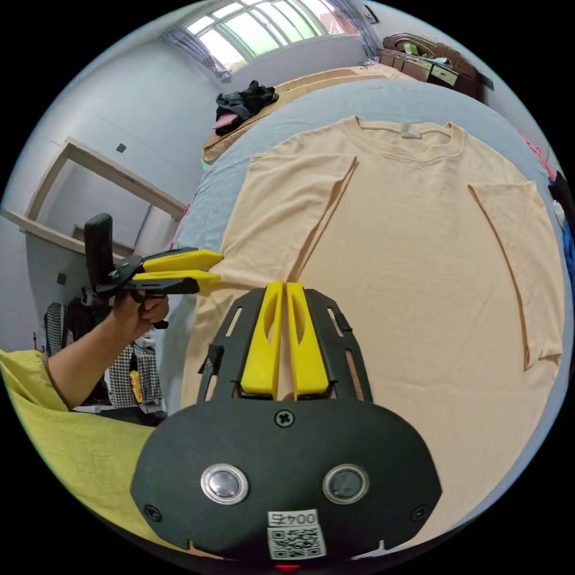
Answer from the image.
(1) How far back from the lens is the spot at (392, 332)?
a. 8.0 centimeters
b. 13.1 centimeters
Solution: b
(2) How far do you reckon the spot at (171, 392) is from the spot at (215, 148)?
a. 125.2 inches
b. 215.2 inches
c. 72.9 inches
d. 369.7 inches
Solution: c
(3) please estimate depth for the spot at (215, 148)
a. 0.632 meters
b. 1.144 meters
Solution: b
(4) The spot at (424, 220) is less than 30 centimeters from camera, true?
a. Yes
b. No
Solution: a
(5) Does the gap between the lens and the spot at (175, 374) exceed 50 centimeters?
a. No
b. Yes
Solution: a
